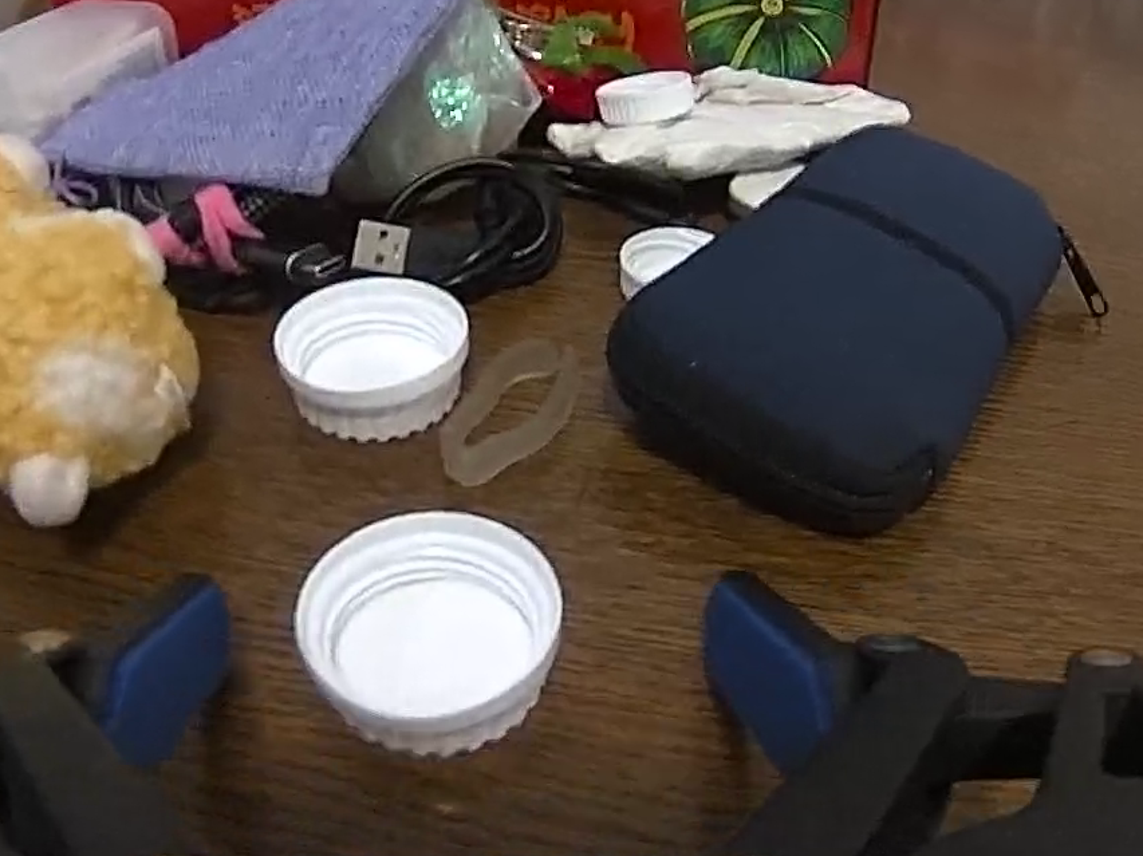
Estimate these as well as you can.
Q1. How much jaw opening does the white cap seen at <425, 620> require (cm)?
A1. It measures about 4.1 centimeters.

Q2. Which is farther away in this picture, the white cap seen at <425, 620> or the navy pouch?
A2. My answer is the navy pouch.

